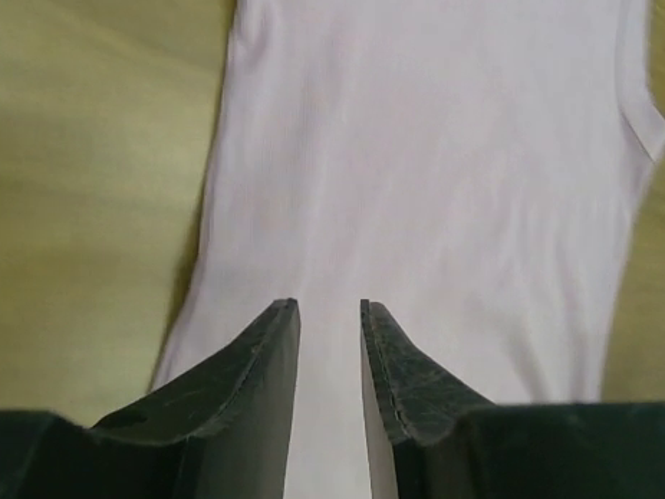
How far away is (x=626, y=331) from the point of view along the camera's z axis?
457 millimetres

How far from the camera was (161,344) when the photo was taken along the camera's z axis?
23.2 centimetres

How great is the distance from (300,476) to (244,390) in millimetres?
216

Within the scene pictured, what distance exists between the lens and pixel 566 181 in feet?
1.232

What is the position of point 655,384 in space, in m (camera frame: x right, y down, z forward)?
(0.298, 0.125, 0.505)

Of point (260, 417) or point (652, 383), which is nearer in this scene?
point (260, 417)

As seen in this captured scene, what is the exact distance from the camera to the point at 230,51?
0.751ft

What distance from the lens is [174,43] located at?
216 mm

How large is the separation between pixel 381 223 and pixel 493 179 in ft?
0.290

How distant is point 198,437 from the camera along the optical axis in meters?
0.062

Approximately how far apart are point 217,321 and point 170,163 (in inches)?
2.74

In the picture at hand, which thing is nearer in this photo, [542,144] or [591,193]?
[542,144]

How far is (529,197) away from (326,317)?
0.164 metres

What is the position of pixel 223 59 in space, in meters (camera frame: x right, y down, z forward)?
(-0.044, -0.076, 0.228)

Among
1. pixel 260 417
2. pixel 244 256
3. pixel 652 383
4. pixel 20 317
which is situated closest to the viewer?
pixel 260 417

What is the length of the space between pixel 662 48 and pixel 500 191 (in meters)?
0.212

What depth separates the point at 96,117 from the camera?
204 mm

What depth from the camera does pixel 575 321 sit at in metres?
0.409

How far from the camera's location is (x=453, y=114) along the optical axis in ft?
1.001

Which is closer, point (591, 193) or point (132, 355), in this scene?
point (132, 355)

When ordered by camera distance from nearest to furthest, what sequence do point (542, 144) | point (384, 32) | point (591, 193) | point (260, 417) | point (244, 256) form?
point (260, 417) < point (244, 256) < point (384, 32) < point (542, 144) < point (591, 193)

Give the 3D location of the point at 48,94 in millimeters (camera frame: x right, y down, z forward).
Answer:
(-97, -53, 194)

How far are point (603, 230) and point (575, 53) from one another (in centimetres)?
13.3
